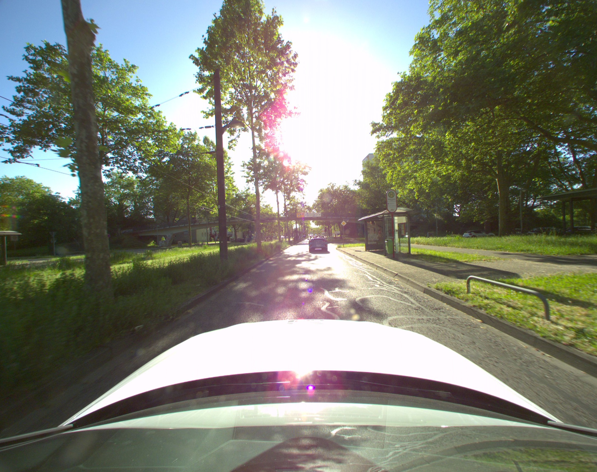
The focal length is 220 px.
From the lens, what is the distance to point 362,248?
19323 millimetres

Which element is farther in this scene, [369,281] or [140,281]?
[369,281]

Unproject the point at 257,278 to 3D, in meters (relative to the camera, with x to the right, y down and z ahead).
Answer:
(-1.66, 1.55, 8.10)

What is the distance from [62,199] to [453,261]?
169 feet

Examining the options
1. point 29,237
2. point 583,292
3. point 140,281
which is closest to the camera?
point 583,292

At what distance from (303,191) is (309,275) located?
3159cm

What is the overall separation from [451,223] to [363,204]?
65.3 ft

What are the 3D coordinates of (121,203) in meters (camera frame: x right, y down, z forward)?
(-43.76, -7.34, 53.79)

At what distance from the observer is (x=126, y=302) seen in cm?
332

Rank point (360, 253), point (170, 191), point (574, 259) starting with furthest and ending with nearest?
1. point (170, 191)
2. point (360, 253)
3. point (574, 259)

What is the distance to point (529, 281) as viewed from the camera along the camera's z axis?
207 inches

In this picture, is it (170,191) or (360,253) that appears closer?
(360,253)

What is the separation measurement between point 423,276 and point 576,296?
302 cm

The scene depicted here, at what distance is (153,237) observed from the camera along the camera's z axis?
58.1 meters

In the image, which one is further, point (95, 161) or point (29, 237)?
point (29, 237)

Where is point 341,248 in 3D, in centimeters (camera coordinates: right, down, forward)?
(363, 129, 2082)

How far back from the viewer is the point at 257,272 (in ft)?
30.9

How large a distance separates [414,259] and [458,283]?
16.5ft

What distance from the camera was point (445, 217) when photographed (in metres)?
48.7

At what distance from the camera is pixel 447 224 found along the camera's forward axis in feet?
159

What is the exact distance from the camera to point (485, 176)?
2248cm

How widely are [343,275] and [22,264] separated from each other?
17.3 metres

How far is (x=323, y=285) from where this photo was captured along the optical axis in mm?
6618
